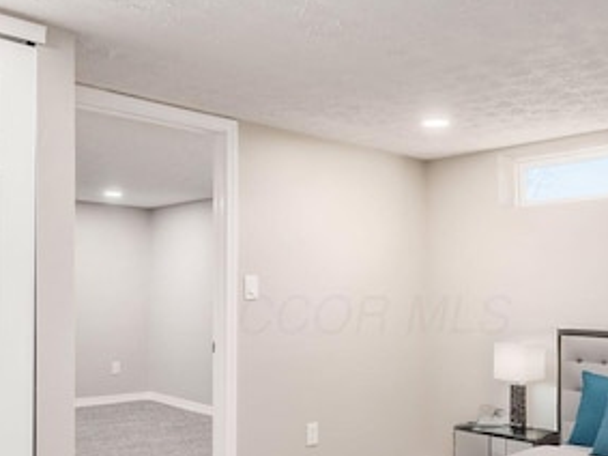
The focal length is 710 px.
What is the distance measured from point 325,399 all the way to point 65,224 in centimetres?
233

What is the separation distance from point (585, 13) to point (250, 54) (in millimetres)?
1345

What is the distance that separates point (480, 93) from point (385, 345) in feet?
6.82

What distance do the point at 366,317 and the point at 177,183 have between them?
2854mm

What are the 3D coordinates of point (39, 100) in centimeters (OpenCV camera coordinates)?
(-96, -45, 281)

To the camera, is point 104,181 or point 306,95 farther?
point 104,181

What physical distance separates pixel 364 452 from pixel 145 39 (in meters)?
3.05

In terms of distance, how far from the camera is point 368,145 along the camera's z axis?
483cm

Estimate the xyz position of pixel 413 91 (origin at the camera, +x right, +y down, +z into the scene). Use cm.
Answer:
(54, -65, 352)

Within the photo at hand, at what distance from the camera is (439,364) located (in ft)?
16.7

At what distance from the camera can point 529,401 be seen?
4.47 metres

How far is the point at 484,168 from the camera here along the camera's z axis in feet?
16.0

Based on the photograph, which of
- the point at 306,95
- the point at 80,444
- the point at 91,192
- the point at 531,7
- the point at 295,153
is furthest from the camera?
the point at 91,192

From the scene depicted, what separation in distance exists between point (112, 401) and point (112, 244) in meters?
1.82

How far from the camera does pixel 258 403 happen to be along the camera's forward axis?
4236mm

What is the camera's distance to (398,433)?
4958 mm

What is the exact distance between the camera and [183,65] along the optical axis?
3292 mm

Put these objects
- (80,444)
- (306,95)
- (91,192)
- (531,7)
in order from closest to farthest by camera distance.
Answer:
(531,7) < (306,95) < (80,444) < (91,192)

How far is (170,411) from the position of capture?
7.76 meters

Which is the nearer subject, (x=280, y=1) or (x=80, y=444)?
(x=280, y=1)

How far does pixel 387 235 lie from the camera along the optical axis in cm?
501

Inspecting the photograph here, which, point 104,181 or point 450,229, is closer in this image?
point 450,229

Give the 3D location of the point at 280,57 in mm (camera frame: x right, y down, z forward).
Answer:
(-86, -705, 3126)
